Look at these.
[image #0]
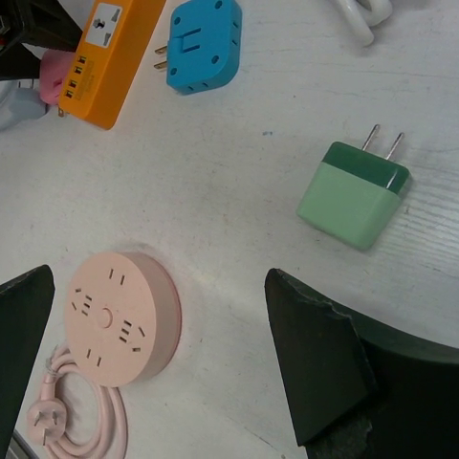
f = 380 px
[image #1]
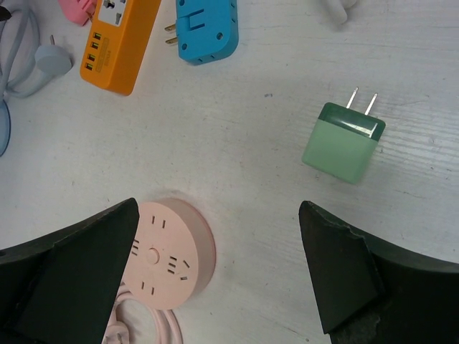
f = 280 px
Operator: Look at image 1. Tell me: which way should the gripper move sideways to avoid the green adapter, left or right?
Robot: Left
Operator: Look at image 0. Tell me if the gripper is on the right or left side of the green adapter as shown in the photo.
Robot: Left
